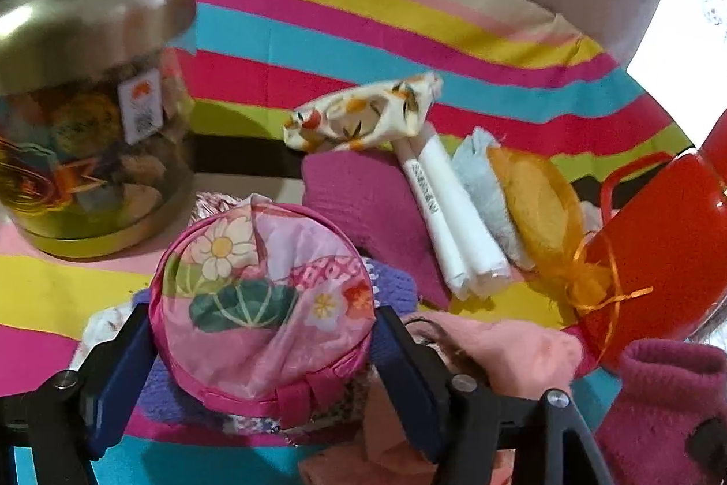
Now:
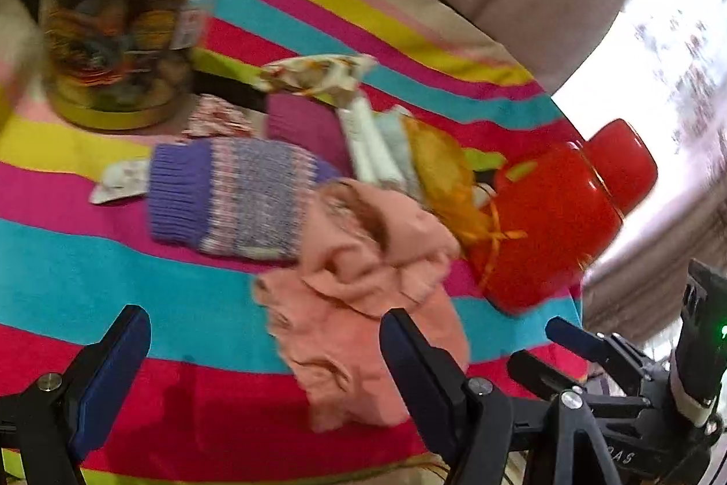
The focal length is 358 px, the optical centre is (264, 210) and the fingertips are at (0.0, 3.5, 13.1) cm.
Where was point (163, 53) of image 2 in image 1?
[118, 152]
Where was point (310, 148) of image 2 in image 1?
[371, 238]
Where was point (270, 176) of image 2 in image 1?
[309, 326]
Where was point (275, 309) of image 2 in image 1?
out of view
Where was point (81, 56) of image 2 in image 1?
[11, 183]
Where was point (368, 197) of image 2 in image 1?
[472, 346]
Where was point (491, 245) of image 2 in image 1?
[611, 308]
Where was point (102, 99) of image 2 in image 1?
[68, 221]
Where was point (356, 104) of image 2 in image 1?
[426, 149]
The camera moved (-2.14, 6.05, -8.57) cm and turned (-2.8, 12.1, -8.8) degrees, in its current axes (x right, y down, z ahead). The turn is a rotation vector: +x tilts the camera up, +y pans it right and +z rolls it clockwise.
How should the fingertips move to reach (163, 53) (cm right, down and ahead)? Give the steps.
In image 1: (118, 152)
Lens distortion: significant, but it mostly cancels in the depth
With the camera's turn undone = (118, 152) rotated by (2.8, -12.1, 8.8) degrees = (32, 95)
Shift in x = 32 - 163 = -131 px
Pixels from centre = 32 - 264 = -232 px
Depth = (focal length × move right - pixels from centre × move ahead) / shift = (358 × (-2.14) - (-232) × (-8.57)) / (-131) = (-766.12 - 1988.24) / (-131) = -2754.36 / (-131) = 21.0 cm
Right of the camera ≈ -6.6 cm
Down from the camera ≈ -10.2 cm
From the fingertips = (right, down, depth) - fingertips = (-6.6, -10.2, 21.0) - (0.0, 3.5, 13.1) = (-6.6, -13.7, 7.9) cm
Between the fingers? no
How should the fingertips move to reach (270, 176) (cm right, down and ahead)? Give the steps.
In image 1: (309, 326)
Lens distortion: small
With the camera's turn undone = (309, 326) rotated by (2.8, -12.1, 8.8) degrees = (217, 307)
Shift in y = 307 - 176 = 131 px
Pixels from centre = 307 - 210 = 97 px
Depth = (focal length × move down - pixels from centre × move ahead) / shift = (358 × 6.05 - 97 × (-8.57)) / 131 = (2165.9 - (-831.29)) / 131 = 2997.19 / 131 = 22.9 cm
Right of the camera = (x - centre x) × depth / focal length = (270 - 264) × 22.9 / 358 = 0.4 cm
Down from the camera = (y - centre y) × depth / focal length = (176 - 210) × 22.9 / 358 = -2.2 cm
From the fingertips = (right, down, depth) - fingertips = (0.4, -2.2, 22.9) - (0.0, 3.5, 13.1) = (0.4, -5.7, 9.8) cm
Between the fingers? no
